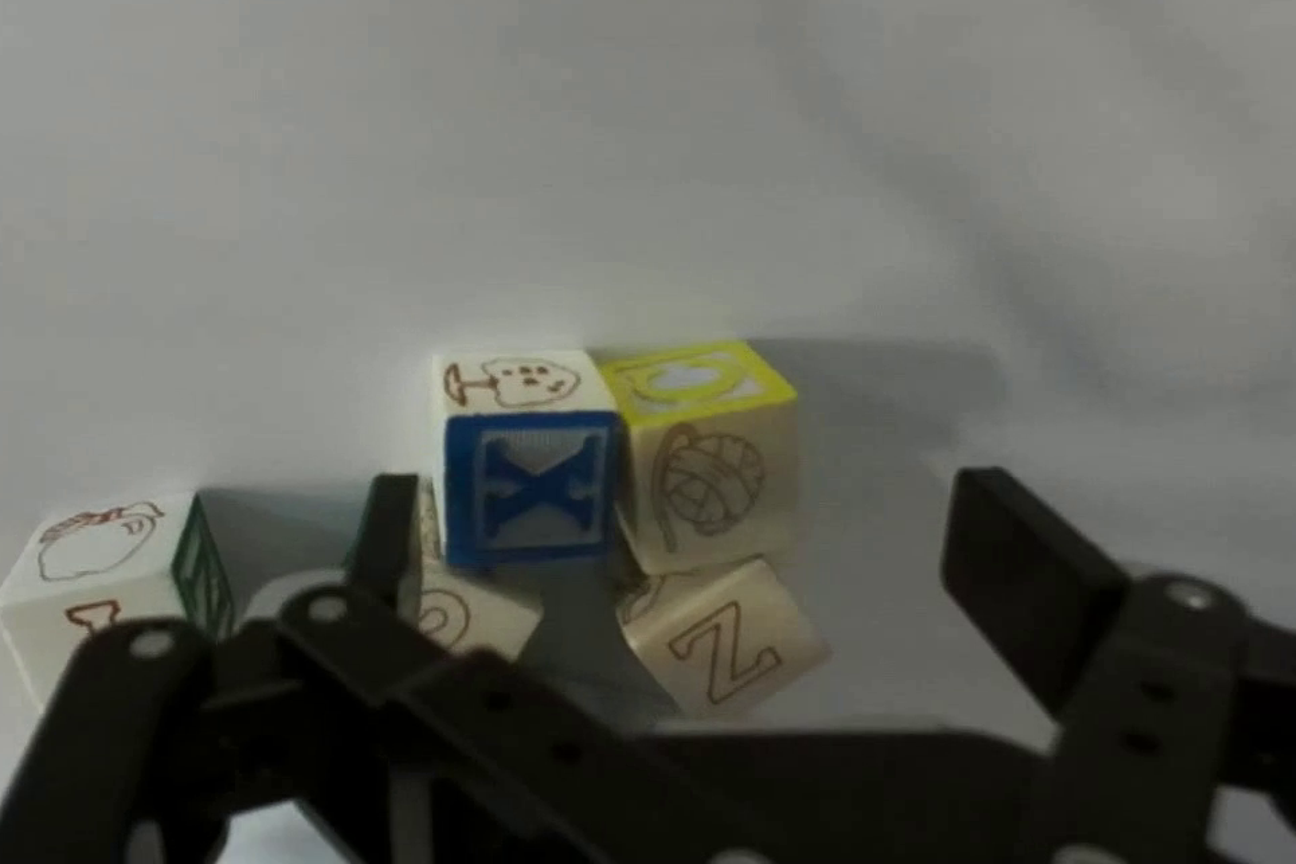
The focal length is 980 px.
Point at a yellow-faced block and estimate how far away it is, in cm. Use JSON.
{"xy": [708, 489], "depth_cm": 17.0}
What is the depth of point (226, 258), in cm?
17.5
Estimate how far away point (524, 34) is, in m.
0.166
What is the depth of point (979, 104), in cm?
18.1
